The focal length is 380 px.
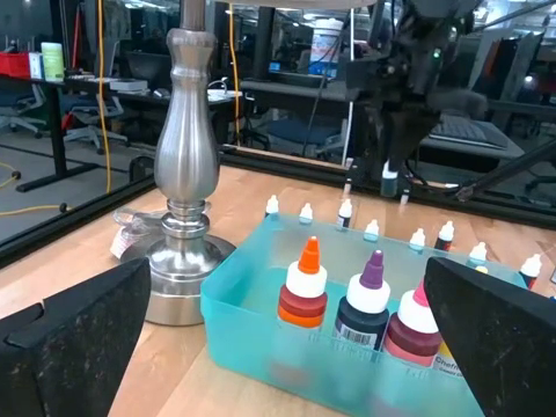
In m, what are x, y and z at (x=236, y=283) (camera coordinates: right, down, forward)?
(-0.040, 0.071, 0.355)

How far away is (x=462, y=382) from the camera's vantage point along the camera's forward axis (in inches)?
9.21

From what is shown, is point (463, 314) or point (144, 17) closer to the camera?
point (463, 314)

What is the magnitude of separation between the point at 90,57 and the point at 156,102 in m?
1.341

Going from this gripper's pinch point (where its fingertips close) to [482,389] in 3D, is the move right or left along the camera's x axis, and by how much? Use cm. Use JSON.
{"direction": "right", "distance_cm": 4.2}

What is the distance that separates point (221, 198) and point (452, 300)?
22.66 inches

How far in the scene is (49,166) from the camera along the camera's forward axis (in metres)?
3.132

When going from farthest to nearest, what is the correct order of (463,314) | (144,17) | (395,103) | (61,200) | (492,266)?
(144,17), (61,200), (395,103), (492,266), (463,314)

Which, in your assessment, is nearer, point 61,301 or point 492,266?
point 61,301

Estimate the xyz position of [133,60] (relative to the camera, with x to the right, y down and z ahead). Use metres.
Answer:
(-0.967, -0.988, 2.453)

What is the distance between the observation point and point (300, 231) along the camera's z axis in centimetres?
44.4

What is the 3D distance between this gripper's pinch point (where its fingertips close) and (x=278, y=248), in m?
0.343

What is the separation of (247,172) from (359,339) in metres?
0.602

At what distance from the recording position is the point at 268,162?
0.852m

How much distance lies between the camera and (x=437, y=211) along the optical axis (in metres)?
0.730

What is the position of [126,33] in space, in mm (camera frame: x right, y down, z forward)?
(-1303, -1510, 3149)

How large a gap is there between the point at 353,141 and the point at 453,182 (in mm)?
328

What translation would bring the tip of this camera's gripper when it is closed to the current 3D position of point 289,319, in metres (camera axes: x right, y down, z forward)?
(0.004, 0.059, 0.159)

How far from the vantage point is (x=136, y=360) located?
29.1cm

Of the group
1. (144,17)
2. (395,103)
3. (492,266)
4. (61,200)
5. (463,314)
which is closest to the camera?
(463,314)

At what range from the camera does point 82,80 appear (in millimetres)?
2145

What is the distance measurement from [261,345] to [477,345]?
213mm

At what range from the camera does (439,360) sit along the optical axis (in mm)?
262

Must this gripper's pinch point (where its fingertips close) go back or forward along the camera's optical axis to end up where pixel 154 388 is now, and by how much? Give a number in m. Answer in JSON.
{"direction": "forward", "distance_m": 0.159}

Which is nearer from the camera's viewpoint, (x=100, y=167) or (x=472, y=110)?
(x=472, y=110)

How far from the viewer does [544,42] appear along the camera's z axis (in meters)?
2.800

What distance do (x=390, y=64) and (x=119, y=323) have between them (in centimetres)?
42.3
